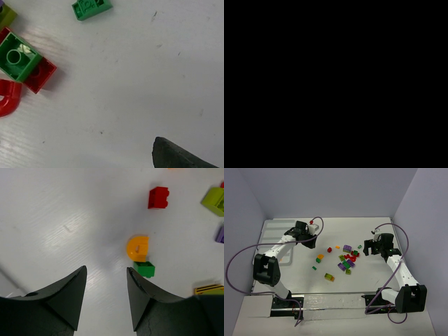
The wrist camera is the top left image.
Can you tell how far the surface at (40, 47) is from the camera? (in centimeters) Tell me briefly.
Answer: Approximately 28.2cm.
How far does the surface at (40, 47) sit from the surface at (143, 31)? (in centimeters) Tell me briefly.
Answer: I'd say 10.2cm.
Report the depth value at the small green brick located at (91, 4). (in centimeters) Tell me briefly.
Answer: Roughly 27.0cm from the viewpoint.
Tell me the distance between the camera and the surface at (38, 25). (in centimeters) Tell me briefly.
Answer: The camera is 28.4cm from the surface at (38, 25).
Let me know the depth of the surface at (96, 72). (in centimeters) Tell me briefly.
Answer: Roughly 28.1cm from the viewpoint.
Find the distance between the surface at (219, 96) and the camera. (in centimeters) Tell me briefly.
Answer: About 28.0cm from the camera.
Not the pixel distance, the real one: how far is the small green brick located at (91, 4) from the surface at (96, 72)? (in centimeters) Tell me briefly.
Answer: I'd say 6.3cm.
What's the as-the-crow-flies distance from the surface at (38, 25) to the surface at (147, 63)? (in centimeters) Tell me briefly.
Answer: Approximately 11.3cm.
